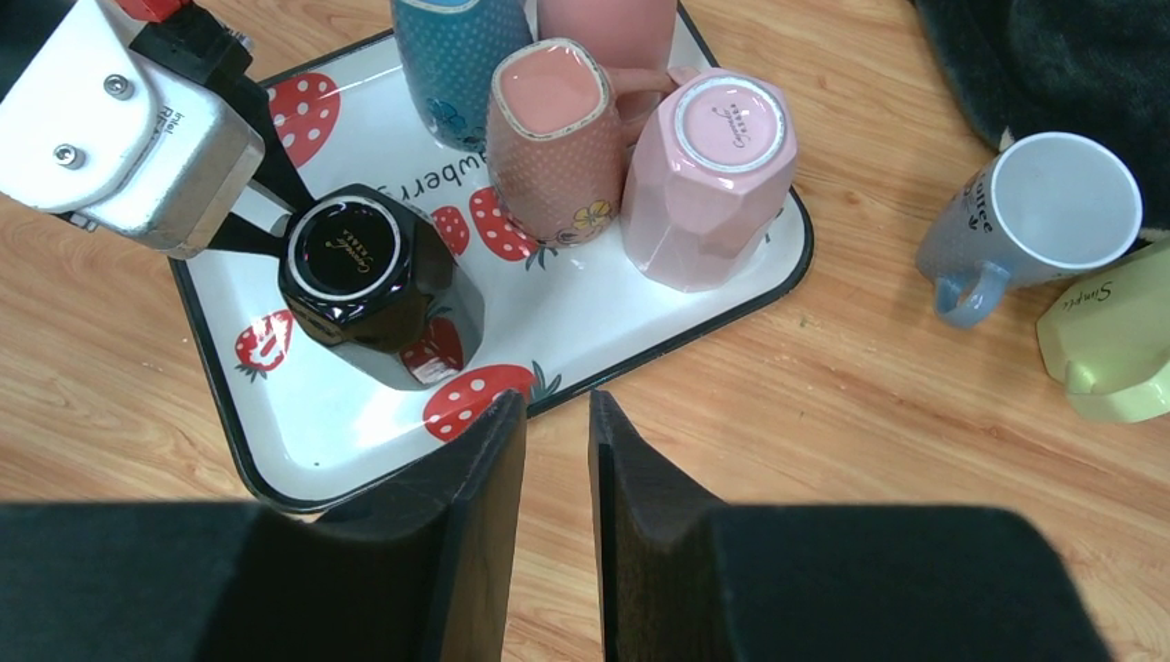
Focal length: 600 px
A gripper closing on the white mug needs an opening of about six centimetres.
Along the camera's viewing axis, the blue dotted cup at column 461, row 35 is twenty-nine centimetres out.
